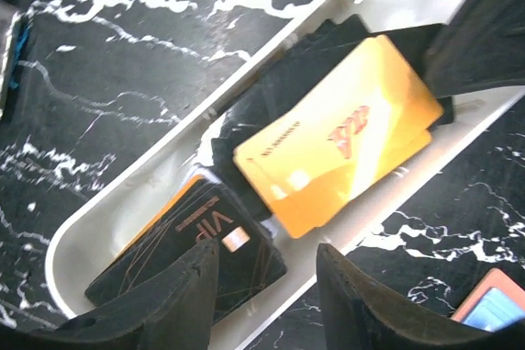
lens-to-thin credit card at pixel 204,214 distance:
19.4 centimetres
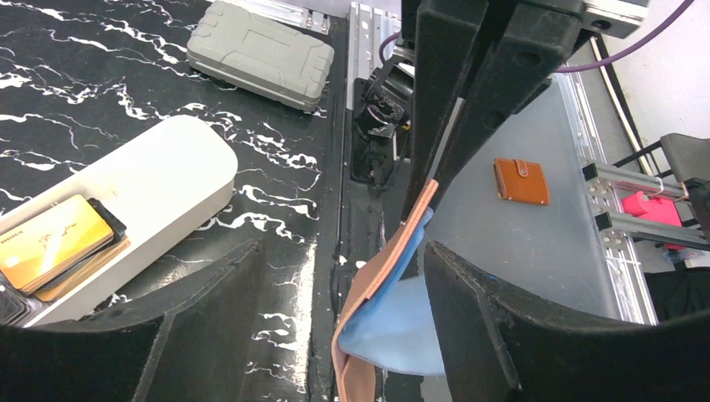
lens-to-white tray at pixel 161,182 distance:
44.9 centimetres
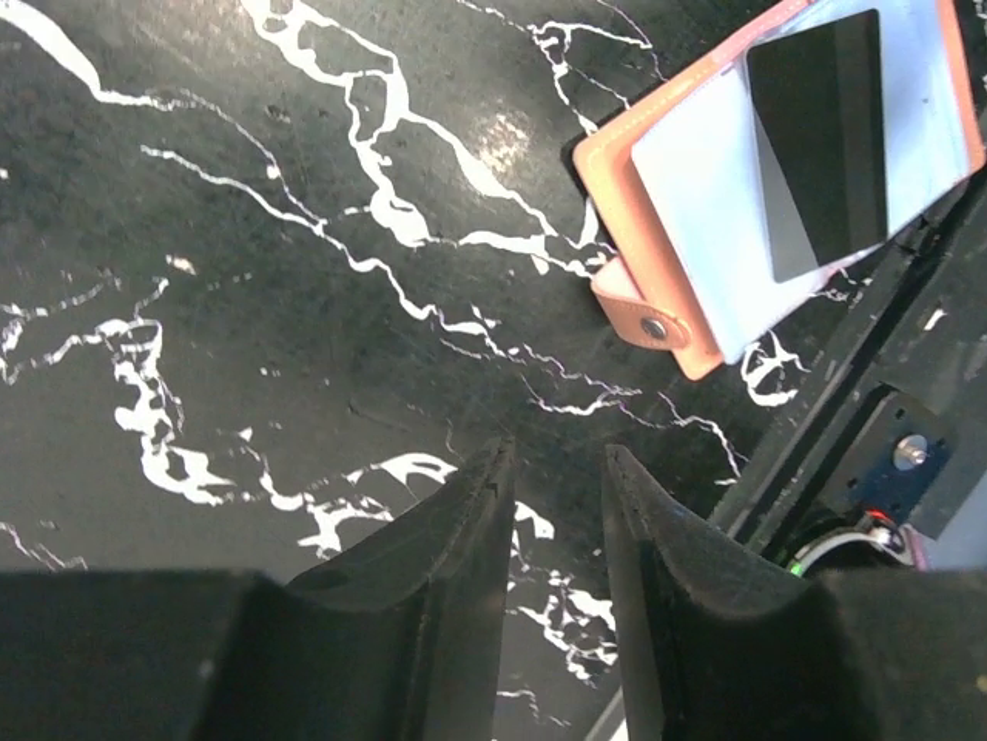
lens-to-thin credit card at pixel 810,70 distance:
22.8 centimetres
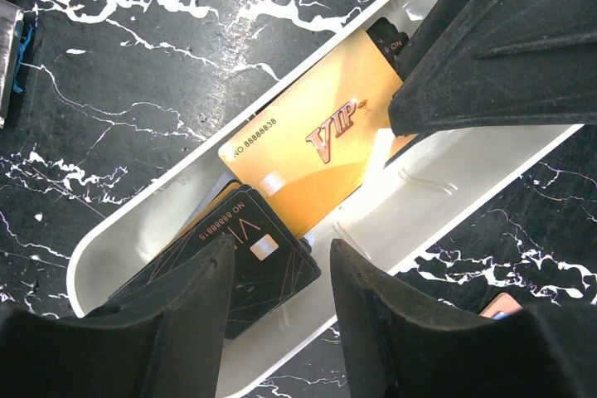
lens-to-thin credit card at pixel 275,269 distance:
16.6 centimetres
